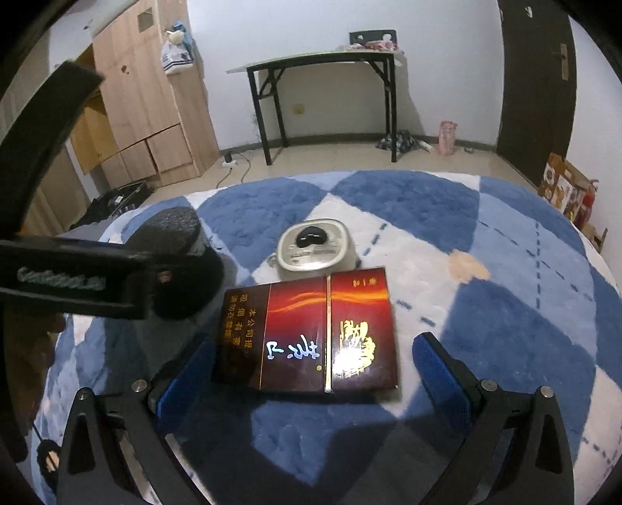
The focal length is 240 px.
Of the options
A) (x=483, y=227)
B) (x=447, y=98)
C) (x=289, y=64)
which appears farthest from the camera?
(x=447, y=98)

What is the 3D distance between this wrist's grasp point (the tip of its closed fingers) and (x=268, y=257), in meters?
0.061

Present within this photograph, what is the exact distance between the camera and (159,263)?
90 mm

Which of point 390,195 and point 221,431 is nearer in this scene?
point 221,431

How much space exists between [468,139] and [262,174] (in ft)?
5.507

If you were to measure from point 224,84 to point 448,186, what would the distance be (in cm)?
197.3

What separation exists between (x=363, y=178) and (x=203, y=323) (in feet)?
0.582

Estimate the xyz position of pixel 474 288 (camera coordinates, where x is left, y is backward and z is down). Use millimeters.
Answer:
(-94, -118, 13)

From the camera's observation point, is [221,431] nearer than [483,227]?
Yes

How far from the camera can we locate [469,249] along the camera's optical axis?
0.137 metres

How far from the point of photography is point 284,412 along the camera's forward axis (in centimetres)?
9.5

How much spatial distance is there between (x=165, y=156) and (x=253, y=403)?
1942mm

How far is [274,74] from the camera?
1.268 meters

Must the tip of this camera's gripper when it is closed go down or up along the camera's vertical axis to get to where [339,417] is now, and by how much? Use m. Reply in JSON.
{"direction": "down", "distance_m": 0.029}

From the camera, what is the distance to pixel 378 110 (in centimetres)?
147.4

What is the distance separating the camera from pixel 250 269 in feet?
0.506

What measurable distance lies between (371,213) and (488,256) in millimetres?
91

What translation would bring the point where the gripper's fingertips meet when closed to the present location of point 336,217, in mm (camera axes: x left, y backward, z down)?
(-15, -47, -73)

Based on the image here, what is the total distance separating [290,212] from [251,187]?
69mm

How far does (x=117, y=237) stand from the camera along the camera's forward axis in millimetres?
224

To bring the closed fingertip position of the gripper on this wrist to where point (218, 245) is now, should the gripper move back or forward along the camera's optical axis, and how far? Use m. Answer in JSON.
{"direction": "forward", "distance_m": 0.046}

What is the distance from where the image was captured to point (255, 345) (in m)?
0.108

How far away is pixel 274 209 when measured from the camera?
0.193 m

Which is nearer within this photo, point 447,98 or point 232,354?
point 232,354

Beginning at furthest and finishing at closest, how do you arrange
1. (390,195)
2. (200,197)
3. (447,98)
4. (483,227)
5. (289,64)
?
(447,98) → (289,64) → (200,197) → (390,195) → (483,227)

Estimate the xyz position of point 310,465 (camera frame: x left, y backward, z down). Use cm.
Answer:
(0.2, -7.6, 8.4)

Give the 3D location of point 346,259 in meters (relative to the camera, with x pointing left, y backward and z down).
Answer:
(-0.016, -0.123, -0.004)
